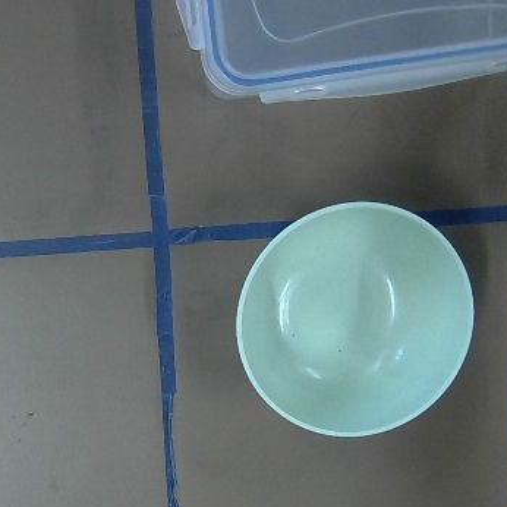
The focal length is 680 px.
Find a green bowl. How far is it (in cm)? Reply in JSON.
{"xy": [356, 314], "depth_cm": 44.3}
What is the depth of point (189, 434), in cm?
46.2
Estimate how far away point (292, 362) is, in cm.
44.5
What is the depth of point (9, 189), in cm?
42.9
